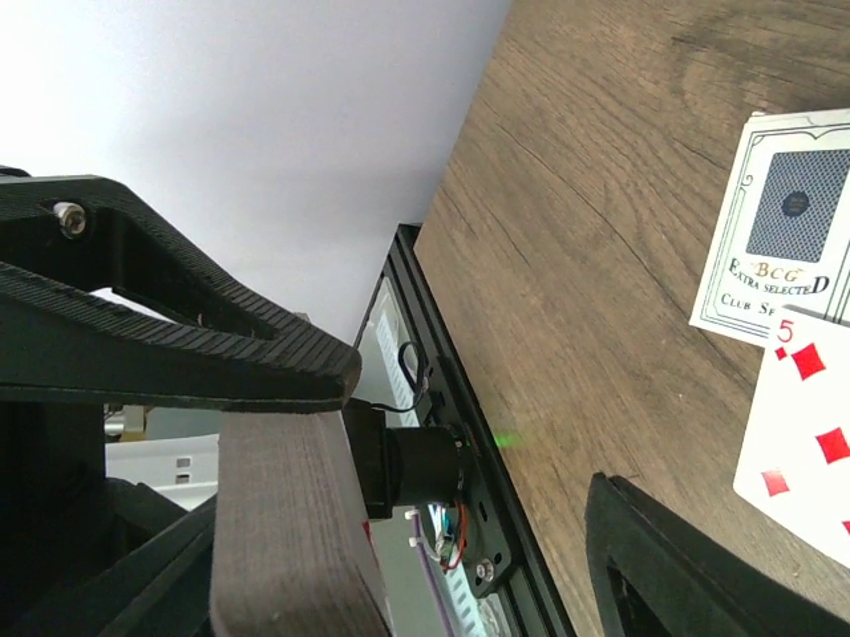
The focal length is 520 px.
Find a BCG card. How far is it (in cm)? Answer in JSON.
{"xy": [780, 244], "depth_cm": 19.7}
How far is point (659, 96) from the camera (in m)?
0.28
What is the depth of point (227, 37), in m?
0.46
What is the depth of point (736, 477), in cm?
22.0
